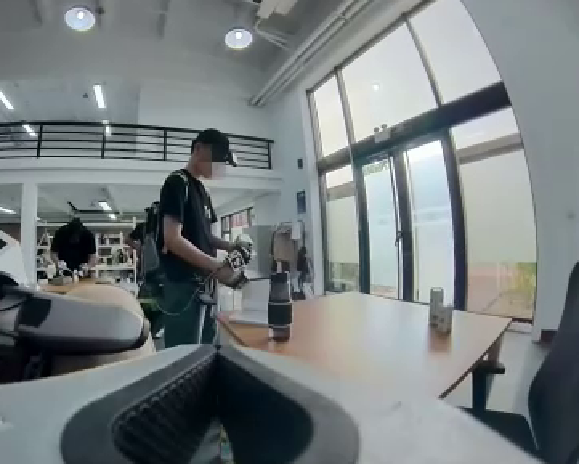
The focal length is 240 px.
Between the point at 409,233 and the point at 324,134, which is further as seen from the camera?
the point at 324,134

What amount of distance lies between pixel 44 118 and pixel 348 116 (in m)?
8.37

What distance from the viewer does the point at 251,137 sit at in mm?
5344

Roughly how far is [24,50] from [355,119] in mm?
7269

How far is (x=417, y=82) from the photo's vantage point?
10.331 ft

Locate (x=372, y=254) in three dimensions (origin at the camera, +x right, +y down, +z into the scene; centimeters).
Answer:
(137.0, 36.5, 406.7)

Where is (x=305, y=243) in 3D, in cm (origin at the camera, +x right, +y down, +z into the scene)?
(31.5, 21.9, 482.7)

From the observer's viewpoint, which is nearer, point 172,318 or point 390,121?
point 172,318

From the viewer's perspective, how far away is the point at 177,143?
14.597 feet

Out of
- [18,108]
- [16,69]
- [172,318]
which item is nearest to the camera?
[172,318]

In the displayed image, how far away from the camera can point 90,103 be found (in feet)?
15.25

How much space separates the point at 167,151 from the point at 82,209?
10.861 feet

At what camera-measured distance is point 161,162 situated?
400.1 cm

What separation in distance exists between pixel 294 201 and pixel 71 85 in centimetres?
625.3

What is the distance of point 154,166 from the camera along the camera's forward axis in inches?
155.20

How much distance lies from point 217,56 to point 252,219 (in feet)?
14.53

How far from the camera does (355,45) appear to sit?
12.170ft

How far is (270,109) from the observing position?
18.673 ft

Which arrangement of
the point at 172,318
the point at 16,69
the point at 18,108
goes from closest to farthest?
1. the point at 172,318
2. the point at 16,69
3. the point at 18,108

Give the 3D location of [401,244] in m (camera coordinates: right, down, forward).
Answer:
(1.654, 0.190, 3.606)

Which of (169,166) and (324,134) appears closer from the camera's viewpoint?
(169,166)

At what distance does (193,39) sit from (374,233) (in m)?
5.48

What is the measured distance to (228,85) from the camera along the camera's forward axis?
509.9cm
